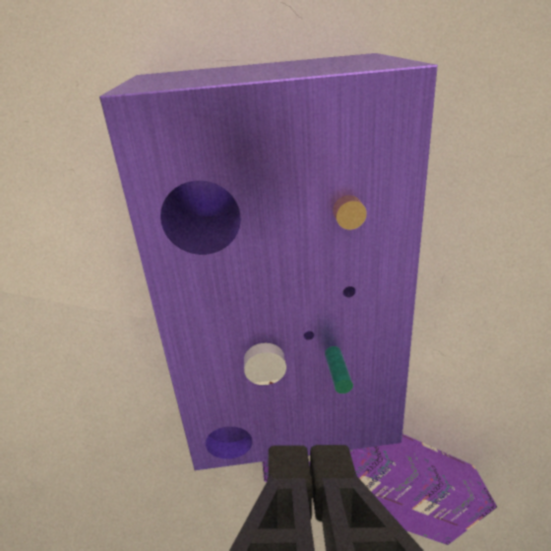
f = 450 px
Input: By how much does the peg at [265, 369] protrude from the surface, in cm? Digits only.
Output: 0.7
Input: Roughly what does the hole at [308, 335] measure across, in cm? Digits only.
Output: 0.5
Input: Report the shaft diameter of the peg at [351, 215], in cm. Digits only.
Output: 1.2
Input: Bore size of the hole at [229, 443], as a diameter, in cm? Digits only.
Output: 2.5
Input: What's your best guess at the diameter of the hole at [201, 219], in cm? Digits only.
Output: 3.1
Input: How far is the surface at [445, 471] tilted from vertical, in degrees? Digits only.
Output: 0
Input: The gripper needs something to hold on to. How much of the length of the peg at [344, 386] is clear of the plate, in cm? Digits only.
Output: 2.3
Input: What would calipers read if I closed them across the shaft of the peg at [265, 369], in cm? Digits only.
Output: 1.9
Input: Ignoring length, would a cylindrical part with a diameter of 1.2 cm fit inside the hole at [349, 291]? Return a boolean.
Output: False
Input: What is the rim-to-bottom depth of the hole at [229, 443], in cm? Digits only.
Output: 1.1
